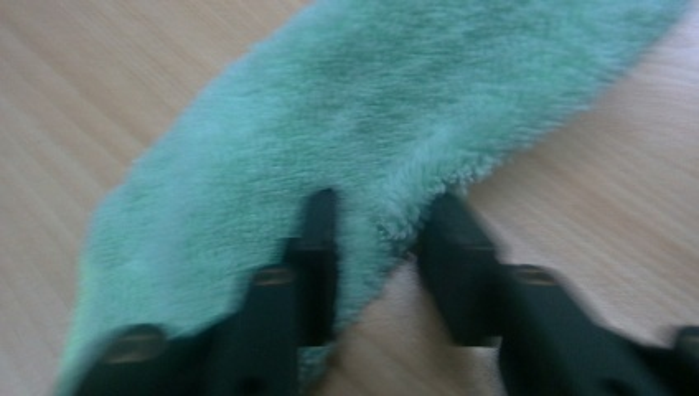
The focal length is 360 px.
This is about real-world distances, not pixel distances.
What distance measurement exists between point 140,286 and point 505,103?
0.385 ft

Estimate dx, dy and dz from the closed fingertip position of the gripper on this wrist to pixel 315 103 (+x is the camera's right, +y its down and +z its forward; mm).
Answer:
(-20, -40, 5)

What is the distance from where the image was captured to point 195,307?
9.5 centimetres

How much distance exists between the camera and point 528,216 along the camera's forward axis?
0.11m

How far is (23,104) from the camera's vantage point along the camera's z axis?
0.511 ft

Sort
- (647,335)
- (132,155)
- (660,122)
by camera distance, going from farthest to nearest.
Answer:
1. (132,155)
2. (660,122)
3. (647,335)

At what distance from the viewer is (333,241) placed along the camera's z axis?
78 mm

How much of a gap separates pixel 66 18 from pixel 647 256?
25.8 centimetres

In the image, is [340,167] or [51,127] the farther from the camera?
[51,127]

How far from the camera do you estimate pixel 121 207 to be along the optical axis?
0.11m

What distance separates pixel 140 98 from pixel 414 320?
139mm

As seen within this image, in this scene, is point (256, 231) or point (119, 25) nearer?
point (256, 231)

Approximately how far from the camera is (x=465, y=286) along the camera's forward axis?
0.07 metres

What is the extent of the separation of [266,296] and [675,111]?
0.14m

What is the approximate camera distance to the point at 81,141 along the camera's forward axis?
5.69 inches

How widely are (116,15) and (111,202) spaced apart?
0.353 ft

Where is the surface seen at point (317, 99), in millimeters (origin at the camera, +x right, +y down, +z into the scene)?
(-10, -33, 118)

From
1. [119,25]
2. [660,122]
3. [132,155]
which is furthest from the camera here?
[119,25]

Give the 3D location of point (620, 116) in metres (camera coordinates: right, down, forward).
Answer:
(0.093, -0.028, 0.121)

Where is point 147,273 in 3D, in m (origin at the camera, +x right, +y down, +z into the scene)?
(-0.056, 0.021, 0.100)

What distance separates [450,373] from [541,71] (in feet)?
0.31

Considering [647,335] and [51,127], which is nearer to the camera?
[647,335]

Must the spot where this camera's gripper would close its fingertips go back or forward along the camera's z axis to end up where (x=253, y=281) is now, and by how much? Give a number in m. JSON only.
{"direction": "back", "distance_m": 0.043}

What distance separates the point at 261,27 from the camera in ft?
0.51

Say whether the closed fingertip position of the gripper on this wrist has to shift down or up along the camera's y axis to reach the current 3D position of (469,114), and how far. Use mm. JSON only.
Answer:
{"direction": "up", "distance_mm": 33}

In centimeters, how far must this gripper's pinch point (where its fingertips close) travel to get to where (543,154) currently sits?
5.8

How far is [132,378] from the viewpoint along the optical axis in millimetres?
52
